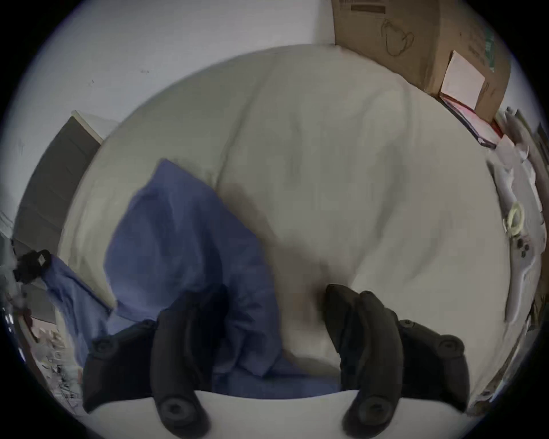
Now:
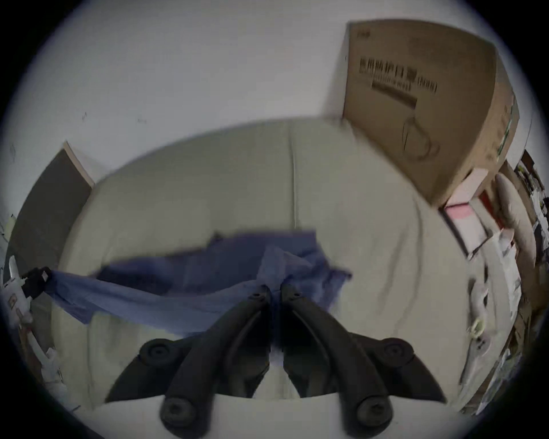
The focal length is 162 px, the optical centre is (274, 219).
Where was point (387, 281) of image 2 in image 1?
[360, 97]
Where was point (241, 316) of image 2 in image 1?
on the gripper
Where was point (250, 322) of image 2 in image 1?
on the gripper
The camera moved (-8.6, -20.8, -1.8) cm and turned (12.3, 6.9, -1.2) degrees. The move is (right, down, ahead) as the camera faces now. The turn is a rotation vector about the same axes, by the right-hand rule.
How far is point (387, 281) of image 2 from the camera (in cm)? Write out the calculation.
Same point in image 1: (360, 97)
Lens distortion: too large to triangulate
Estimated depth ≈ 20.0 cm
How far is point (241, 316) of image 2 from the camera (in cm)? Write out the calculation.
Same point in image 1: it moves with the camera, so can't triangulate
Estimated depth ≈ 7.0 cm
